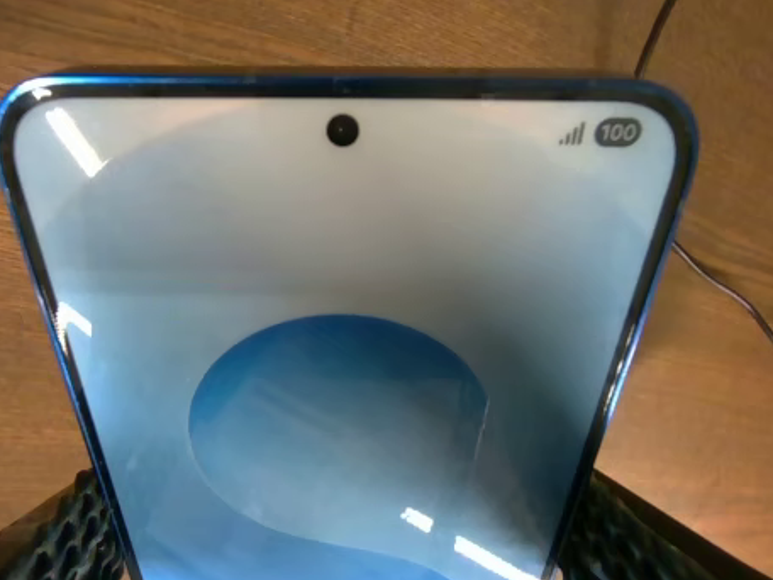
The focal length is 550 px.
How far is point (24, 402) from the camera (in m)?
0.256
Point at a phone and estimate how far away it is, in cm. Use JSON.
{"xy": [348, 253], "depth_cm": 6.7}
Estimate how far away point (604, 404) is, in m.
0.077
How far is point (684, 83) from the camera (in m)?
0.311
